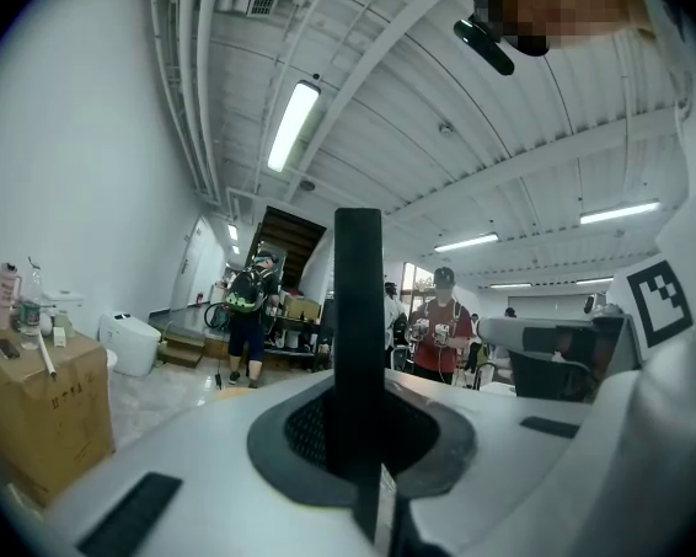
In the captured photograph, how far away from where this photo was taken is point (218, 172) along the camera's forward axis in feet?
7.666

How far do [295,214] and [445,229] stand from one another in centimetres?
274.5

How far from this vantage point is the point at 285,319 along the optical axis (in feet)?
7.728

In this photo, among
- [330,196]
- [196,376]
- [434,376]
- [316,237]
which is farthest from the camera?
[316,237]

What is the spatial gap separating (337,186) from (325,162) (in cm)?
47.0

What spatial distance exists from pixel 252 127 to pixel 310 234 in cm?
236.3

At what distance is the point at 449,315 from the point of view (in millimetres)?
1317

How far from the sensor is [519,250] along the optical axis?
9.629 feet

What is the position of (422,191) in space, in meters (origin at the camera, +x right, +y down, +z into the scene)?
(1.016, -1.202, 2.305)

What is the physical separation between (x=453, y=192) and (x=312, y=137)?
1.766 m

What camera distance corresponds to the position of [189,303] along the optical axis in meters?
3.823

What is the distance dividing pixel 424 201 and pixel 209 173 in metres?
3.119

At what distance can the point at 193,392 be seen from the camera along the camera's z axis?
4.277ft

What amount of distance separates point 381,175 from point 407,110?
949 millimetres

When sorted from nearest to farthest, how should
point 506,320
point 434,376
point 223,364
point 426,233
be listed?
point 506,320 < point 434,376 < point 223,364 < point 426,233

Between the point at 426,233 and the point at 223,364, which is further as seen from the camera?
the point at 426,233

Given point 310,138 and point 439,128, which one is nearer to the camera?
point 439,128

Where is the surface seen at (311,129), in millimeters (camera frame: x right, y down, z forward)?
(-389, -1573, 1638)

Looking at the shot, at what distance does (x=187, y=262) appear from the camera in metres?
3.169

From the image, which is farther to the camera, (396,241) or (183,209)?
(396,241)

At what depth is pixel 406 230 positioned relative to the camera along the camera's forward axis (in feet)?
11.317

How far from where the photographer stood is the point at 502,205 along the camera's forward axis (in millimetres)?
2052

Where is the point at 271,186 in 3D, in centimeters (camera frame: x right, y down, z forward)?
(-127.1, -152.3, 276.4)
